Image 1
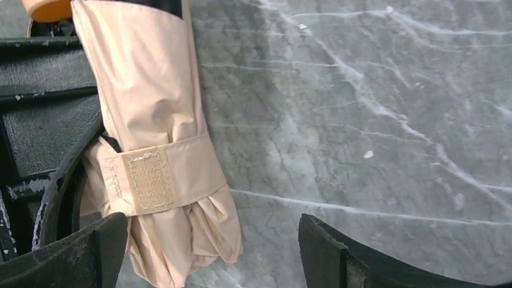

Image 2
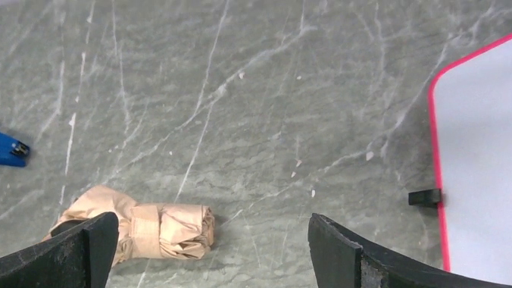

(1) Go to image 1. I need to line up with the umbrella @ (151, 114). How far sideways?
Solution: Left 27 mm.
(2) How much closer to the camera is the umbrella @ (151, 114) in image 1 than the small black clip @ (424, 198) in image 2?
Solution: 170 mm.
